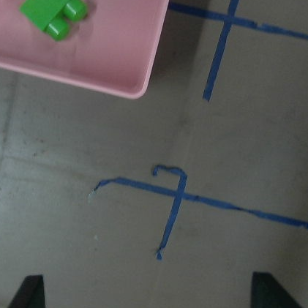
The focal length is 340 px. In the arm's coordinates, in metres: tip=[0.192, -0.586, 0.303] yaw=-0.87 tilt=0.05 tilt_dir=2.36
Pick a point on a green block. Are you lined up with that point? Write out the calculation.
Green block: at (50, 5)
Where the gripper would land: (141, 174)
Gap right in the picture ≈ -0.102 m
Gap up in the picture ≈ 0.212 m
Picture right, in the arm's axes = (cos(yaw), sin(yaw)) = (cos(-0.87), sin(-0.87)) = (0.645, -0.764)
Picture up, in the arm's axes = (-sin(yaw), cos(yaw)) = (0.764, 0.645)
Move = gap right · picture right + gap up · picture up = -0.102 · (0.645, -0.764) + 0.212 · (0.764, 0.645) = (0.096, 0.215) m
Target = tip + move = (0.192, -0.586) + (0.096, 0.215) = (0.288, -0.371) m
Distance to move = √(0.096² + 0.215²) = 0.235 m
Lined up (within 0.02 m)? 0.235 ≥ 0.02, so no
